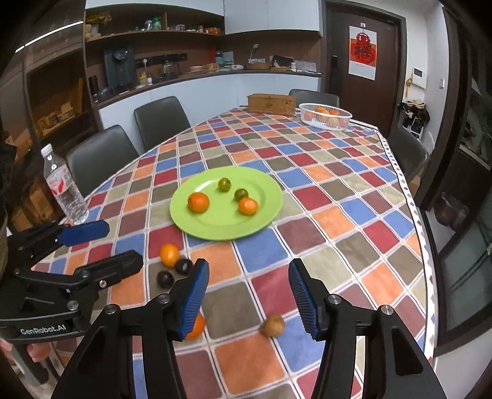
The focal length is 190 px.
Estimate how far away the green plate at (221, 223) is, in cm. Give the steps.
Physical span ≈ 21.5 cm
Edges: (170, 213), (282, 194)
Span in the image = √((282 - 170)² + (213 - 194)²) = 114 px
Depth = focal length × physical span / span in the image = 190 × 21.5 / 114 = 35.8 cm
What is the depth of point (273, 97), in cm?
85.3
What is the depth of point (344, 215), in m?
0.34
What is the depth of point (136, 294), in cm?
23.0
